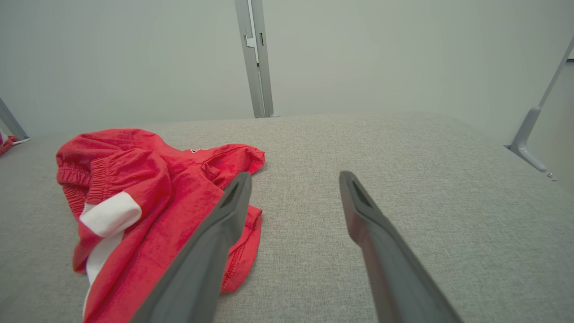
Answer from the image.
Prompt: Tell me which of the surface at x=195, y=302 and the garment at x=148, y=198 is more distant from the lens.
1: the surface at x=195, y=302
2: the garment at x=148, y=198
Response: 2

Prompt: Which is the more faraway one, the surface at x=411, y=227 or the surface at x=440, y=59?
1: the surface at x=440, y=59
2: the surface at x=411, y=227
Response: 1

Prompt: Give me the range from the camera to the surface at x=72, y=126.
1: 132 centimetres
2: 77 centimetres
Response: 2

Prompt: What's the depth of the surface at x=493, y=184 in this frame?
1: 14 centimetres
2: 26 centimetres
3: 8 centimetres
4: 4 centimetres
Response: 2

